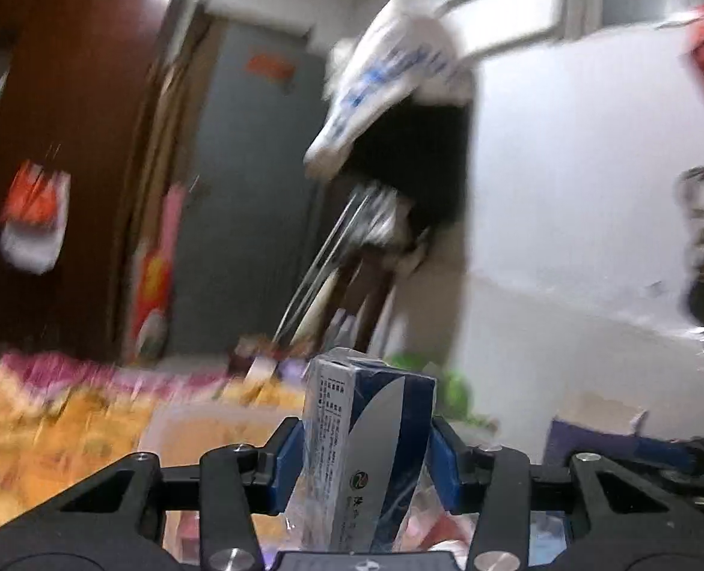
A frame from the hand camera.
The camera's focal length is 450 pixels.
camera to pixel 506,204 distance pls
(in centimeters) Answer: 114.9 cm
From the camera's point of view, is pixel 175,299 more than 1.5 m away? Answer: Yes
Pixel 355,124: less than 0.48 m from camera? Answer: No
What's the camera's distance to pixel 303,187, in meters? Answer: 2.646 m
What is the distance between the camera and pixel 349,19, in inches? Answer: 101.5 in
